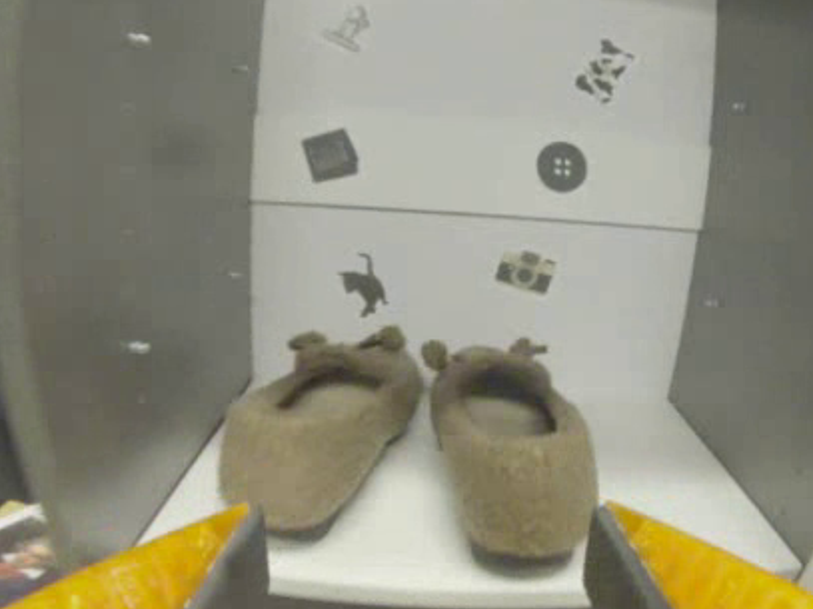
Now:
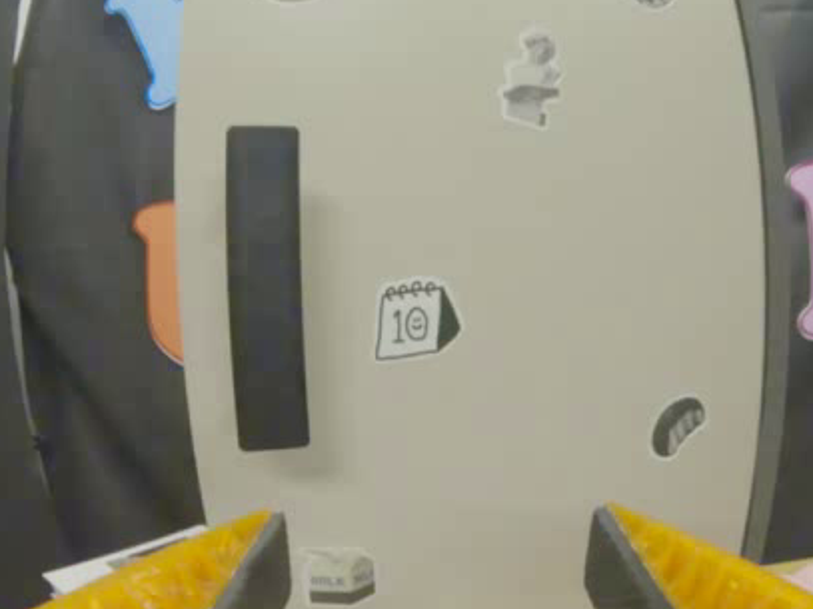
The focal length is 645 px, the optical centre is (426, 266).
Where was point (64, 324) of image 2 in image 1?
out of view
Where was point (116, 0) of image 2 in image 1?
out of view
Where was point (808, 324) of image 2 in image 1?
hidden
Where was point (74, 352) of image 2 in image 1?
out of view
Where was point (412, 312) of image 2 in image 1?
moved
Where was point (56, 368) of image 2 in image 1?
out of view
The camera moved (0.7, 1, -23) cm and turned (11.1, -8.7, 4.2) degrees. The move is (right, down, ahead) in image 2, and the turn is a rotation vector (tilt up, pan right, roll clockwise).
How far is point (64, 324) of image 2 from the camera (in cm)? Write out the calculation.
In image 1: out of view, so can't triangulate
Estimated depth ≈ 95.2 cm
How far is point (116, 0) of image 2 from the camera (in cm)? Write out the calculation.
In image 1: out of view, so can't triangulate
Estimated depth ≈ 98.3 cm
